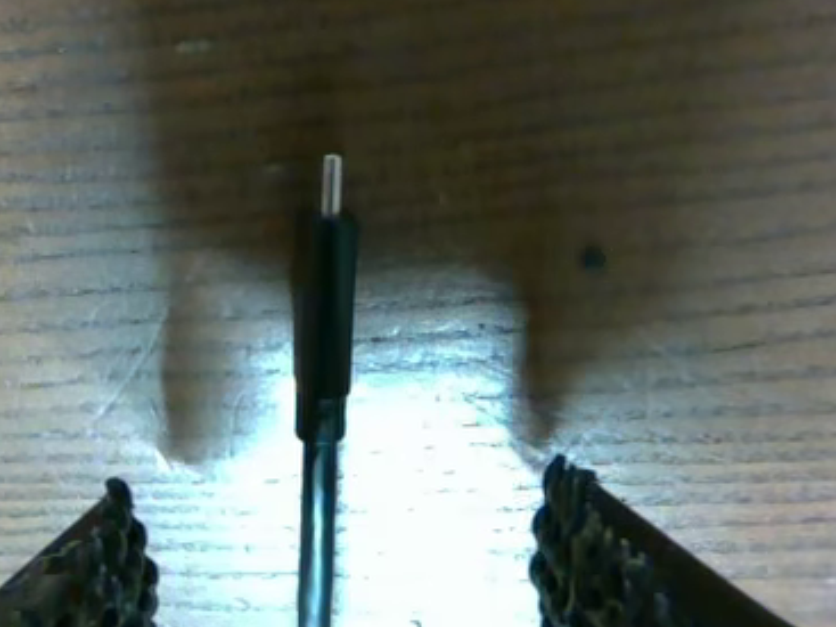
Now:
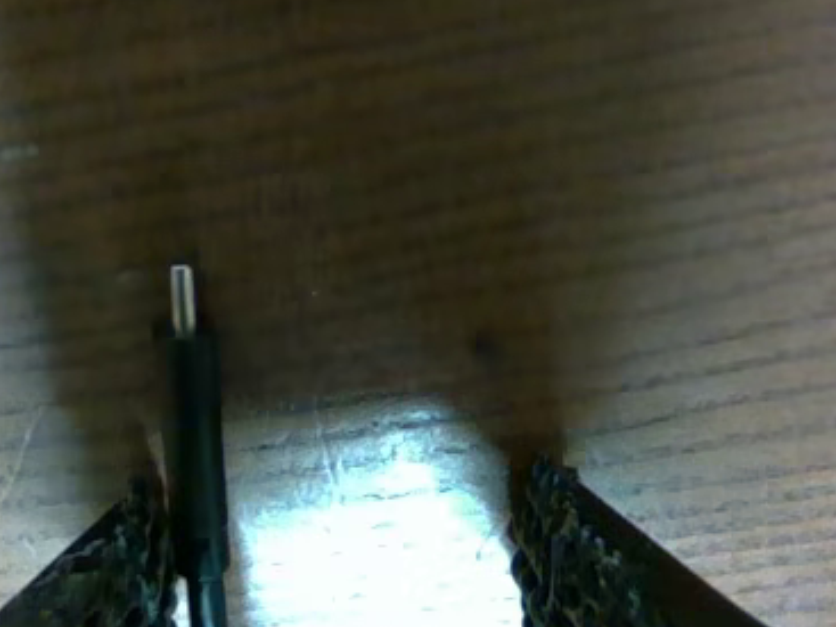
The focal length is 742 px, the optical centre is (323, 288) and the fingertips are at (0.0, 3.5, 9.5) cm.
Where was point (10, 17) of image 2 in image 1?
out of view
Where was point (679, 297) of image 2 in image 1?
[780, 229]
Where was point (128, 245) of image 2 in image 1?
[279, 140]
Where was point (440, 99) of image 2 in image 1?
[580, 23]
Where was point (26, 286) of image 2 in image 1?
[183, 171]
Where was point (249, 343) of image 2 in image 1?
[377, 238]
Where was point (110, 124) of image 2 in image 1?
[277, 25]
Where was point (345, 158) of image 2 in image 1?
[485, 72]
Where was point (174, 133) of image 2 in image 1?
[333, 38]
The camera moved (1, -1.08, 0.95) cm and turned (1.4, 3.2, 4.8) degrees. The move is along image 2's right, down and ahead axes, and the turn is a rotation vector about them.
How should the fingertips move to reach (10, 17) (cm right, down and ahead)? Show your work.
Match in image 1: out of view, so can't triangulate
Depth ≈ 7.6 cm
Right of the camera = (x − centre x) × depth ÷ focal length = (10 − 323) × 7.6 ÷ 742 = -3.2 cm
Down from the camera = (y − centre y) × depth ÷ focal length = (17 − 288) × 7.6 ÷ 742 = -2.8 cm
Offset = (right, down, depth) − fingertips = (-3.2, -2.8, 7.6) − (0.0, 3.5, 9.5) = (-3.2, -6.3, -1.9) cm
Between the fingers? no
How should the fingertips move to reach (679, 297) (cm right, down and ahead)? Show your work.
Match in image 1: (780, 229)
Lens distortion: small
Without the rotation = (780, 229) rotated by (-1.4, -3.2, -4.8) degrees = (718, 214)
Disparity in y = 214 − 297 = -83 px
Pixels from centre = 214 − 288 = -74 px
Depth = (focal length × move down − pixels from centre × move ahead) ÷ disparity = (742 × (-1.08) − (-74) × 0.95) ÷ (-83) = (-801.36 − (-70.3)) ÷ (-83) = -731.06 ÷ (-83) = 8.8 cm
Right of the camera = (x − centre x) × depth ÷ focal length = (679 − 323) × 8.8 ÷ 742 = 4.2 cm
Down from the camera = (y − centre y) × depth ÷ focal length = (297 − 288) × 8.8 ÷ 742 = 0.1 cm
Offset = (right, down, depth) − fingertips = (4.2, 0.1, 8.8) − (0.0, 3.5, 9.5) = (4.2, -3.4, -0.7) cm
Between the fingers? no
